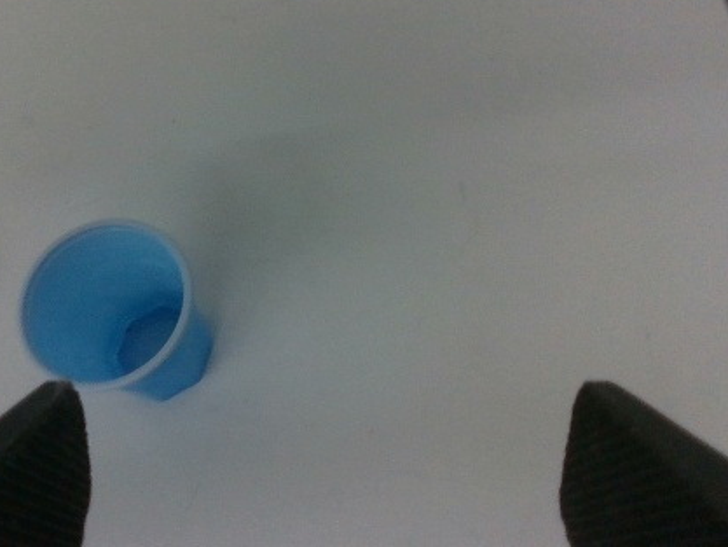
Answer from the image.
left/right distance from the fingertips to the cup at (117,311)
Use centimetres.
Left 8.2 centimetres
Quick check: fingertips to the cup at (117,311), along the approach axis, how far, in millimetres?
229 millimetres
